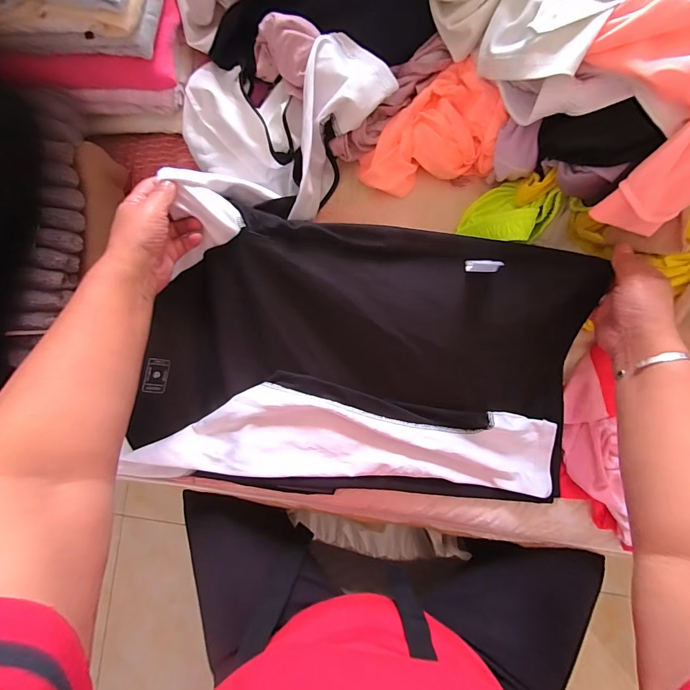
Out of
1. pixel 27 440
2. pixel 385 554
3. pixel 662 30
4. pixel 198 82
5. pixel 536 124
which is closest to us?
pixel 27 440

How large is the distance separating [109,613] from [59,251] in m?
1.045

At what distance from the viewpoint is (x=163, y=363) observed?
0.471 metres

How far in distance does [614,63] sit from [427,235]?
20.9cm

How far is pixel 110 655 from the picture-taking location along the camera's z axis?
3.032 ft

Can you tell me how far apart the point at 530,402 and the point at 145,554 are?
1.143 meters

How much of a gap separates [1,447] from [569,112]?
54.3cm

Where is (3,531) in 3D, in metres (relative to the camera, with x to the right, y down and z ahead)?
(-0.193, 0.105, 0.193)

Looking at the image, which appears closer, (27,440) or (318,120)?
(27,440)

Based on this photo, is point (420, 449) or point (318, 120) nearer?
point (318, 120)

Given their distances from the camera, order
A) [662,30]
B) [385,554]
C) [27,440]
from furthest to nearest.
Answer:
[385,554] > [662,30] > [27,440]

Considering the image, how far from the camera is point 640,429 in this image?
0.307m

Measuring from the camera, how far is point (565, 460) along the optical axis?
1.498 feet

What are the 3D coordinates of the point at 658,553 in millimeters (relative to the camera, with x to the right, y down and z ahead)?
(238, 158, 261)

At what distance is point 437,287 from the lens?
42.0 centimetres

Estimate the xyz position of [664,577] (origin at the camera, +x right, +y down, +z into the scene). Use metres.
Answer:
(0.227, 0.165, 0.244)

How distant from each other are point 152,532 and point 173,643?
1.058ft

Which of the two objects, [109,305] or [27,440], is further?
[109,305]

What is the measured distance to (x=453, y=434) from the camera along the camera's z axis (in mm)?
450

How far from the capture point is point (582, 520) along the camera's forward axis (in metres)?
0.473

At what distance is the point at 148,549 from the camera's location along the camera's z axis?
40.02 inches

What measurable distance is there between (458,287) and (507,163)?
0.154 metres

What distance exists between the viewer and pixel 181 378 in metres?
0.468
